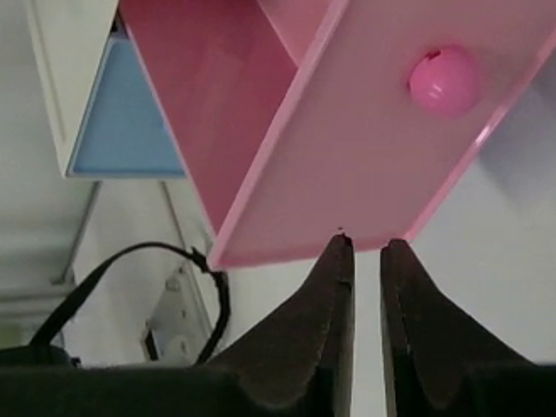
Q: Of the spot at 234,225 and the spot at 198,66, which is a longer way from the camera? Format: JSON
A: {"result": "spot at 198,66"}
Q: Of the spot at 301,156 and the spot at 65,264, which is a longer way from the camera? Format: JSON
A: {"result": "spot at 65,264"}
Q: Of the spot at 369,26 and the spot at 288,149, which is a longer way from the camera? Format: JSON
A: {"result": "spot at 288,149"}
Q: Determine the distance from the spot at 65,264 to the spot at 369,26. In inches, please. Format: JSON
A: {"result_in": 35.0}
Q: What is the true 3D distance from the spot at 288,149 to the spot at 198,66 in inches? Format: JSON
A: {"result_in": 3.9}
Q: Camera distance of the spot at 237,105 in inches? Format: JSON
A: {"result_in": 9.7}
